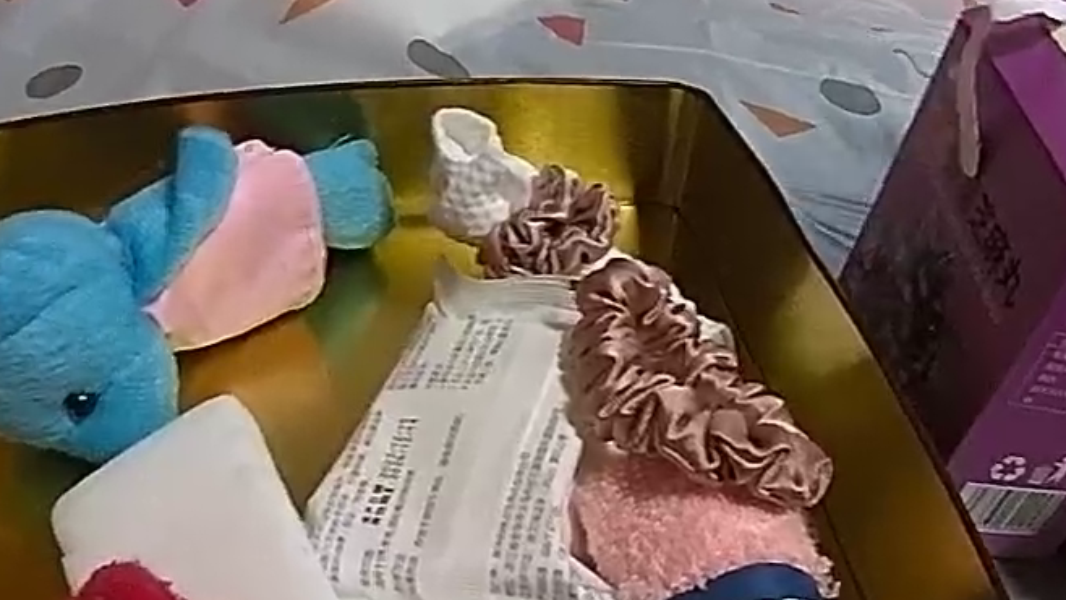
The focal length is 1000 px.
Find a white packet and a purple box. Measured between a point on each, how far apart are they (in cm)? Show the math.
White packet: pixel (441, 518), depth: about 21.8 cm
Purple box: pixel (1045, 297), depth: about 20.3 cm
Gap in the image plane: about 14.2 cm
Depth gap = 21.8 - 20.3 = 1.5 cm
Distance = sqrt(gap in the image plane^2 + depth gap^2) = sqrt(14.2^2 + 1.5^2) = 14.3 cm
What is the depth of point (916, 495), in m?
0.224
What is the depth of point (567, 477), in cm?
21.9
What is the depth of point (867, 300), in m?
0.300
